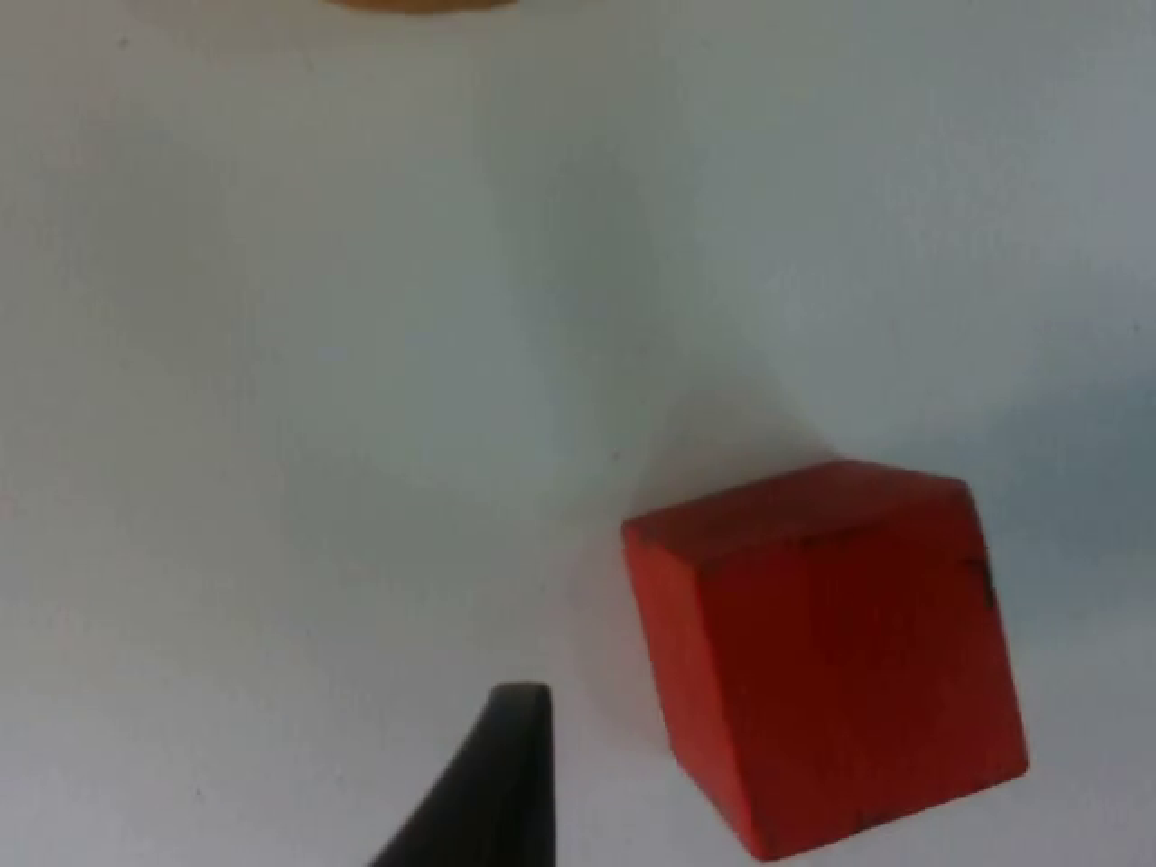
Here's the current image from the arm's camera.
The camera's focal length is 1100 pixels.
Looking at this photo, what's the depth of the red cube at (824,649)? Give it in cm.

Its depth is about 17.3 centimeters.

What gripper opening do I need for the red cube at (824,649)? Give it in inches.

2.6 inches, roughly.

